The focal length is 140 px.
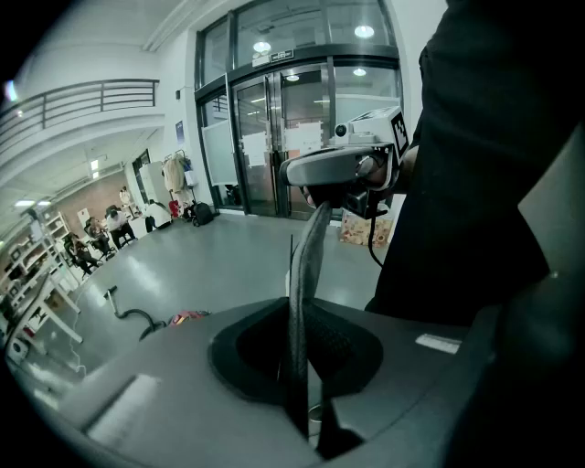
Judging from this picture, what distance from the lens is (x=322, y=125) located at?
4.990 feet

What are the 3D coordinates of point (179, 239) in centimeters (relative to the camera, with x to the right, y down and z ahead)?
(-193.0, 13.6, 195.4)

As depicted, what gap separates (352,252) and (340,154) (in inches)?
65.03

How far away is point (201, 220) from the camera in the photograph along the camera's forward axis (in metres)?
2.33

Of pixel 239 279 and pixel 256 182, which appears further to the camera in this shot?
pixel 256 182

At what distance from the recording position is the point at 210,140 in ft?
6.94

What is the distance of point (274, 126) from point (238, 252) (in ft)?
6.06

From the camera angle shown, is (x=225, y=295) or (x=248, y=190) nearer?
(x=225, y=295)

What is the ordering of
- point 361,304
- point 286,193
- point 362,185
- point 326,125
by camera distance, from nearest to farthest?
1. point 362,185
2. point 361,304
3. point 326,125
4. point 286,193

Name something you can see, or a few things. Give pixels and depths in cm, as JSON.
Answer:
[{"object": "vacuum cleaner", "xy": [187, 316], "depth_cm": 53.4}]

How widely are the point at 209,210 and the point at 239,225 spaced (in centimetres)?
81.8

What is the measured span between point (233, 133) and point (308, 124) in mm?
1236

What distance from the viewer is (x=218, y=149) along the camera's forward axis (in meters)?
2.17

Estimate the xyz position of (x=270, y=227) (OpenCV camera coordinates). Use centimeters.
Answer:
(-37.2, -7.8, 219.7)

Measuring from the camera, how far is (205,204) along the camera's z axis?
7.851ft

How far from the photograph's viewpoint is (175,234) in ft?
6.92

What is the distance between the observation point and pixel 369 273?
4.275 ft

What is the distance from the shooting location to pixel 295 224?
222.9 centimetres
